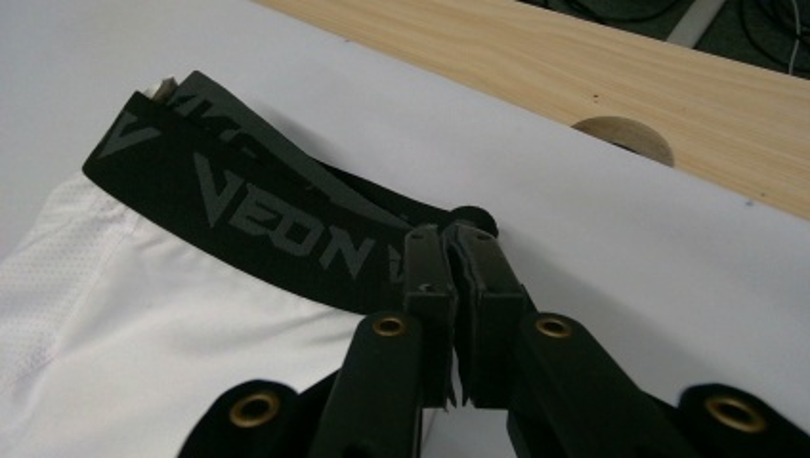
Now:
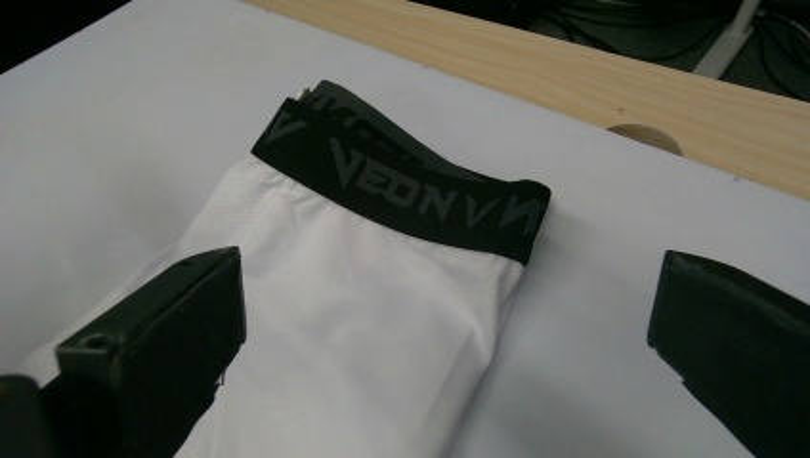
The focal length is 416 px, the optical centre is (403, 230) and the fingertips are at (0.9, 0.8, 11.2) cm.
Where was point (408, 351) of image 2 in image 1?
out of view
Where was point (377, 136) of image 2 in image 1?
[267, 158]
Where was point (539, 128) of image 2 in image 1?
[490, 127]
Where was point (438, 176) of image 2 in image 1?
[350, 217]
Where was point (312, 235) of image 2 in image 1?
[168, 293]
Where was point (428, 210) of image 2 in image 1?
[334, 262]
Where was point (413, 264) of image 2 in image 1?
[306, 336]
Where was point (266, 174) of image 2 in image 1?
[100, 204]
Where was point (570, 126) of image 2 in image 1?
[529, 124]
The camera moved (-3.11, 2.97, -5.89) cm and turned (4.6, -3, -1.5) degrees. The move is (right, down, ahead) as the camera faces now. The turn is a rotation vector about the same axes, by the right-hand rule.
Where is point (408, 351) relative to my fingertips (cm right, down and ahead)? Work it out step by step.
Same point in image 1: out of view, so can't triangulate
Depth by eye ≈ 17.7 cm
Right of the camera = (x − centre x) × depth / focal length = (408 − 403) × 17.7 / 416 = 0.2 cm
Down from the camera = (y − centre y) × depth / focal length = (351 − 230) × 17.7 / 416 = 5.1 cm
From the fingertips = (right, down, depth) − fingertips = (0.2, 5.1, 17.7) − (0.9, 0.8, 11.2) = (-0.7, 4.3, 6.5) cm
Between the fingers? no
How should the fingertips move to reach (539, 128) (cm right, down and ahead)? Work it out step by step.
Same point in image 1: (490, 127)
Lens distortion: small
Without the rotation = (490, 127) rotated by (-4.6, 3, 1.5) degrees = (514, 163)
Parallax in y = 163 − 128 = 35 px
Pixels from centre = 163 − 230 = -67 px
Depth = (focal length × move down − pixels from centre × move ahead) / parallax = (416 × 2.97 − (-67) × (-5.89)) / 35 = (1235.52 − 394.63) / 35 = 840.89 / 35 = 24.0 cm
Right of the camera = (x − centre x) × depth / focal length = (539 − 403) × 24.0 / 416 = 7.8 cm
Down from the camera = (y − centre y) × depth / focal length = (128 − 230) × 24.0 / 416 = -5.9 cm
From the fingertips = (right, down, depth) − fingertips = (7.8, -5.9, 24.0) − (0.9, 0.8, 11.2) = (6.9, -6.7, 12.8) cm
Between the fingers? no
